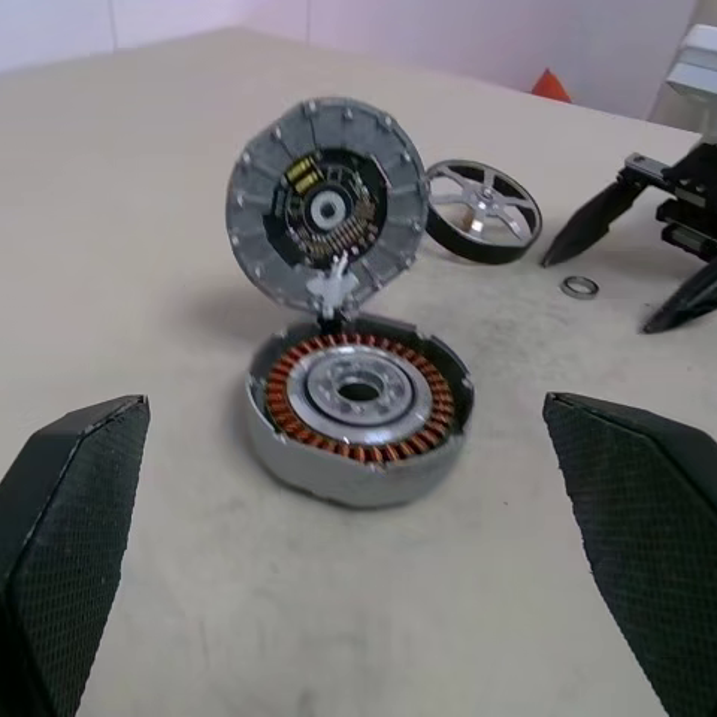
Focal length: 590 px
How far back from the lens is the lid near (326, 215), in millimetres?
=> Approximately 225 mm.
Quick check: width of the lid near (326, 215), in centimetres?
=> Approximately 7.8 cm.
